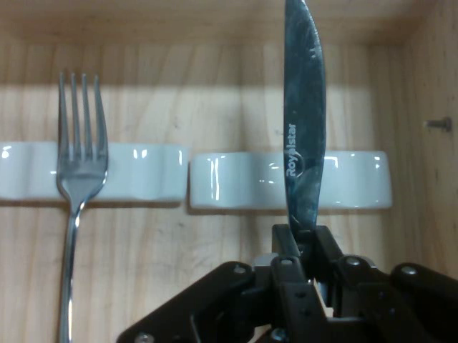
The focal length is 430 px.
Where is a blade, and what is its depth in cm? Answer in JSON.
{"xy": [304, 124], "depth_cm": 17.5}
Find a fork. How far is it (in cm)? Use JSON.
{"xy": [81, 164], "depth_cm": 24.6}
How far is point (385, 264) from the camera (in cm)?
24.9
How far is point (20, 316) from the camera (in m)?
0.240
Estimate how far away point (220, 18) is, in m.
0.252
